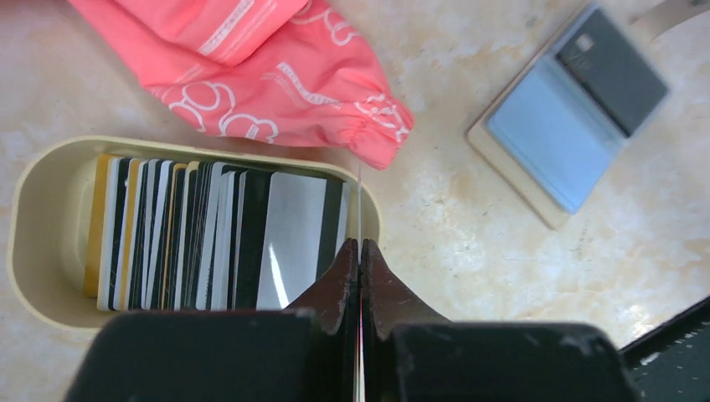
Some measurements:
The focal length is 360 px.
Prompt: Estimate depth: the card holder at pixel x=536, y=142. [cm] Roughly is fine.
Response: 26 cm

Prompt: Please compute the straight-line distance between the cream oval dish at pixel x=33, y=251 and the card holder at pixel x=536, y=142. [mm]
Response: 317 mm

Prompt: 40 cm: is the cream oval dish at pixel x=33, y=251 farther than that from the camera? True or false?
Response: False

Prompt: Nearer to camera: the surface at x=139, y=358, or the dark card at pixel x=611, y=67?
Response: The surface at x=139, y=358

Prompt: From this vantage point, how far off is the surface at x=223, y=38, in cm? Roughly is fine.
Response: 19 cm

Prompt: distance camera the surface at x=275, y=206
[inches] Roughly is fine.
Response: 8 in

